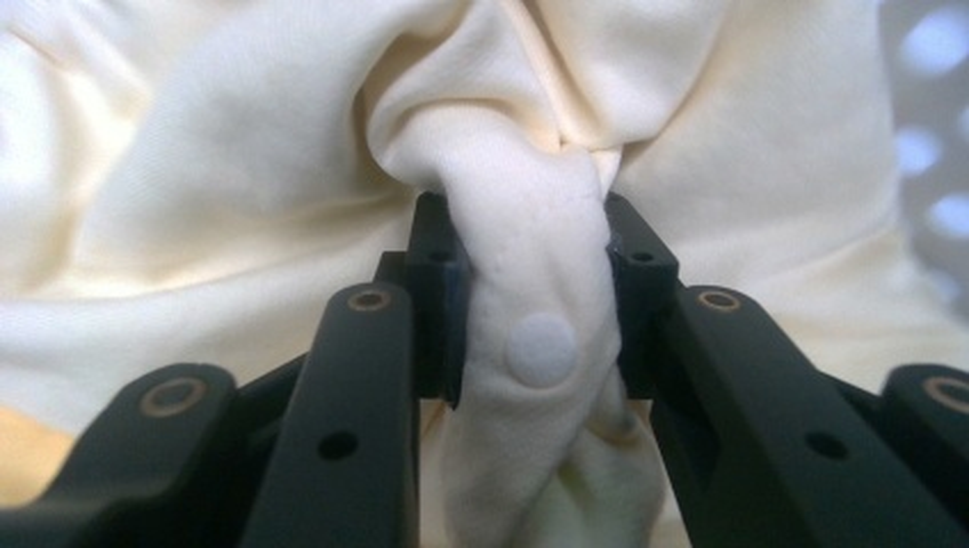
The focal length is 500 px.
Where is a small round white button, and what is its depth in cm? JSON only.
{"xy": [542, 350], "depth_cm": 8.0}
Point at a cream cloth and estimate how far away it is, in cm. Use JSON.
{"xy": [538, 284], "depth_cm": 8.4}
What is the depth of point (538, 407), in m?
0.079
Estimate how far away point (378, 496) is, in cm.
4.8
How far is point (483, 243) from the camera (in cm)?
8.6
